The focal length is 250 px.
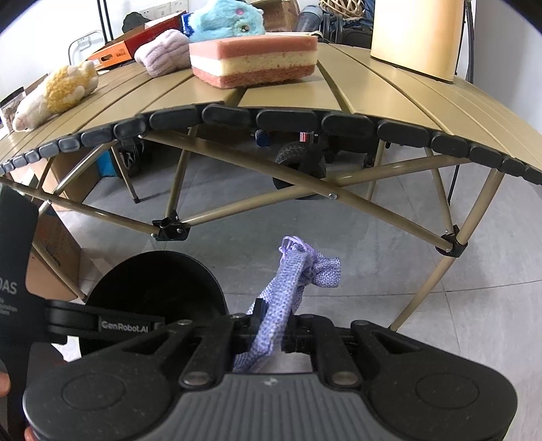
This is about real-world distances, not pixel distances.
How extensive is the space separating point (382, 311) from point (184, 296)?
17.80 inches

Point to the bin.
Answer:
(152, 281)

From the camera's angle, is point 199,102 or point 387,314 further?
point 387,314

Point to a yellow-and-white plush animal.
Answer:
(54, 95)

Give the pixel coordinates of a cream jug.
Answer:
(413, 34)

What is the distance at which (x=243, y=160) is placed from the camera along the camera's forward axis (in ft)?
0.726

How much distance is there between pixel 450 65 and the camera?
227mm

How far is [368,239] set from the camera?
0.708m

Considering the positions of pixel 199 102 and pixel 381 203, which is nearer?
pixel 199 102

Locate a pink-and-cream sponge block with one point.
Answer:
[254, 61]

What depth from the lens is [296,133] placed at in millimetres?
1131

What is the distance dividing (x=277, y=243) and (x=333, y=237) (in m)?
0.164

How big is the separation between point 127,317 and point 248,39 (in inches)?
7.32

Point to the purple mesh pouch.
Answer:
(294,275)

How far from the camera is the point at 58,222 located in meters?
0.575

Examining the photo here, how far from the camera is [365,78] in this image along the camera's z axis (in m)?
0.173

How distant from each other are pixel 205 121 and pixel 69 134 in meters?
0.115

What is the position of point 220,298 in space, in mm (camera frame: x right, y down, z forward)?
(-65, 67, 308)

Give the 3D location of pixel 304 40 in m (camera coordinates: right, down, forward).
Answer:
(0.021, -0.134, 0.124)

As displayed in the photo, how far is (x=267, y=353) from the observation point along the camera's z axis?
3.48 inches

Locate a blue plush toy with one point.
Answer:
(225, 17)

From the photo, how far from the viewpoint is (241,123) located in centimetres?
11.6

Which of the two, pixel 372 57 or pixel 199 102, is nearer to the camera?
pixel 199 102
